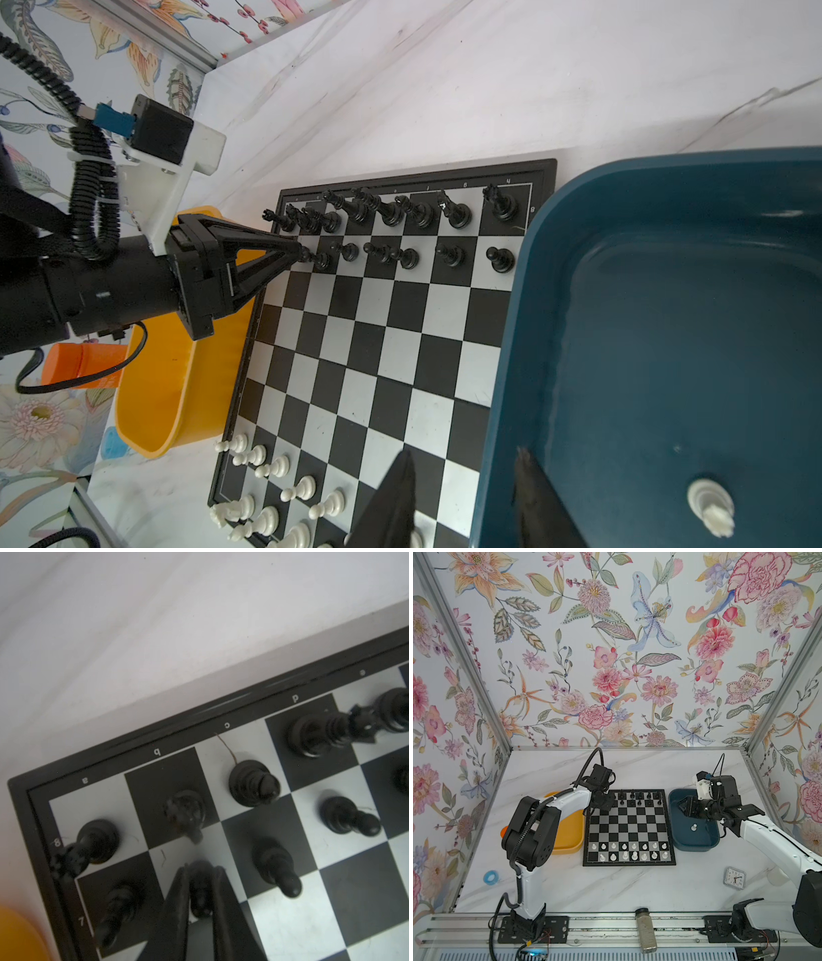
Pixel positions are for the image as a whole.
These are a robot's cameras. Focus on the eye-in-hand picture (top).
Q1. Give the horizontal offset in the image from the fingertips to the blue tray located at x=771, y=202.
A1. 5.6 in to the right to line up with the blue tray located at x=771, y=202.

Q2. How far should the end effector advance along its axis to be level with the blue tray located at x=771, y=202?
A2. 3.3 in more.

